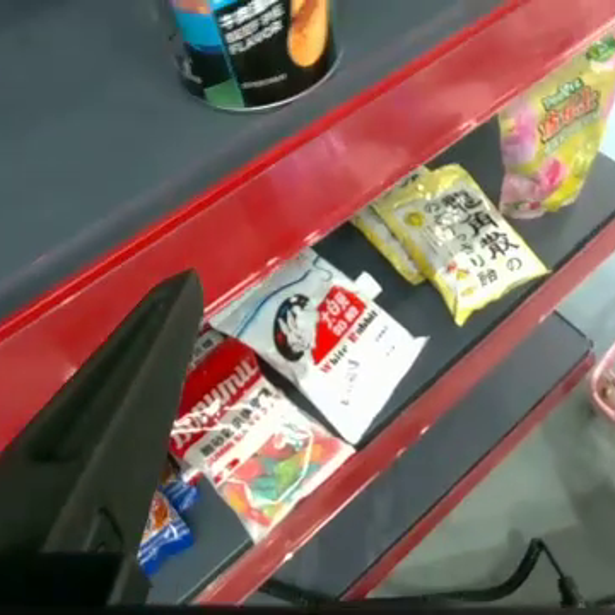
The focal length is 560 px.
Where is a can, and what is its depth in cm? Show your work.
Pixel: (257, 53)
Edges: (178, 55), (337, 55)
Size in the image = 337 - 178 = 159 px
Real size ~ 5.8 cm
Distance from the camera = focal length * real size / size in the image = 560 * 5.8 / 159 = 20.4 cm
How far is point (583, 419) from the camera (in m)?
1.079
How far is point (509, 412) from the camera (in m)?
0.986
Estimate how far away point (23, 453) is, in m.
0.077
